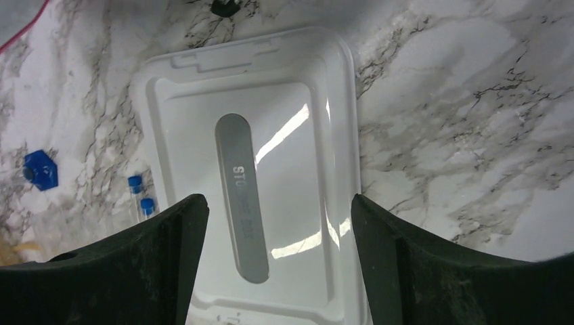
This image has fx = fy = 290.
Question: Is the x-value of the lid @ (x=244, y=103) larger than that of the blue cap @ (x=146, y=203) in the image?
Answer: Yes.

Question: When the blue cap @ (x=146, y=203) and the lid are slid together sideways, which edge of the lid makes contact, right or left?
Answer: Left.

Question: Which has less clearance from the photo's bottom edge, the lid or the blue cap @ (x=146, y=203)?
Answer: The blue cap.

